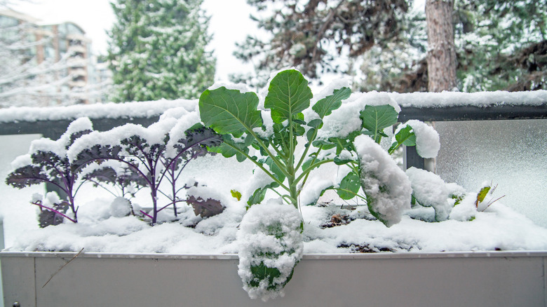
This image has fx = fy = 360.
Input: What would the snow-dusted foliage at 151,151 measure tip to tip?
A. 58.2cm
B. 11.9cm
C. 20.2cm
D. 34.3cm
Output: D.
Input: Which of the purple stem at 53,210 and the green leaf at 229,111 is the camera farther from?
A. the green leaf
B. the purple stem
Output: B.
